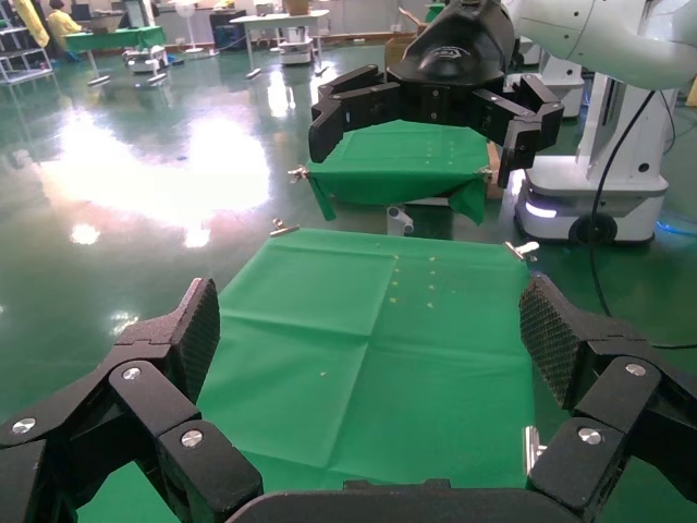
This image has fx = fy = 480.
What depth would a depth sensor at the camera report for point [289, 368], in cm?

76.4cm

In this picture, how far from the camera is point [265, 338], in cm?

82.1cm

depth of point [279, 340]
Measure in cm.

81.9cm

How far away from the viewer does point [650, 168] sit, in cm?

178.0cm

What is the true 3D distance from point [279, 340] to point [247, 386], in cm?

11.2cm

